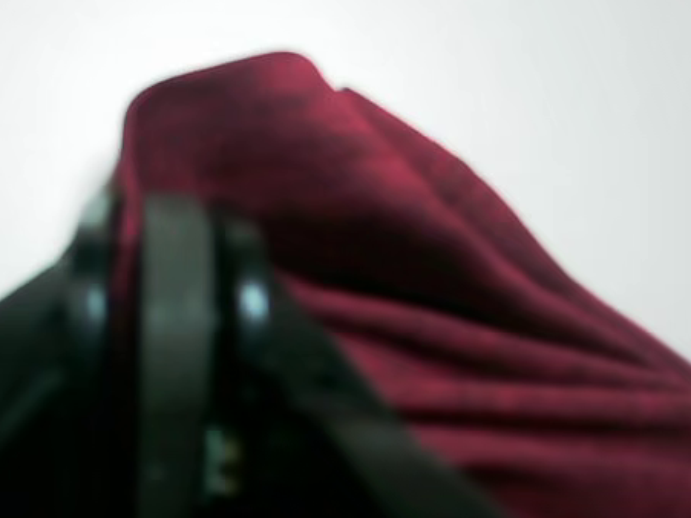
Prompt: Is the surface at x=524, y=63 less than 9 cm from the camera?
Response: no

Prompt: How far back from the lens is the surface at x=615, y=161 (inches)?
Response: about 6.6 in

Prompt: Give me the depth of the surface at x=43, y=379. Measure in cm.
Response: about 8.5 cm

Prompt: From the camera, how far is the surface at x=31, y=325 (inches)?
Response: about 3.6 in

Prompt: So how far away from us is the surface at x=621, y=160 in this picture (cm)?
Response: about 16.9 cm

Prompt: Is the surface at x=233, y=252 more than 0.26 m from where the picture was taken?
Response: no

